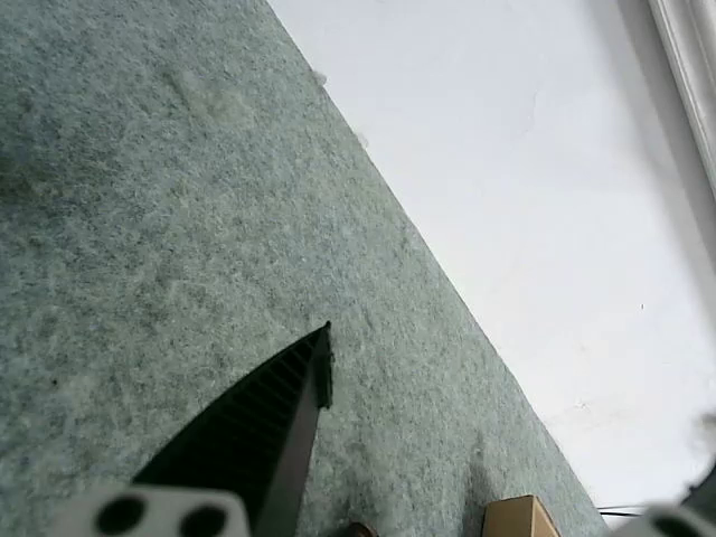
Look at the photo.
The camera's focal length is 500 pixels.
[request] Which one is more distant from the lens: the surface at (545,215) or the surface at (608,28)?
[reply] the surface at (545,215)
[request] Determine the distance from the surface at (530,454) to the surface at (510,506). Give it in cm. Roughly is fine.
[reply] 16 cm
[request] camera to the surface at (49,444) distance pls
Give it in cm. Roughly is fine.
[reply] 16 cm
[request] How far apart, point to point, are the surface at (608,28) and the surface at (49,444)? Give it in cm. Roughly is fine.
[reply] 42 cm
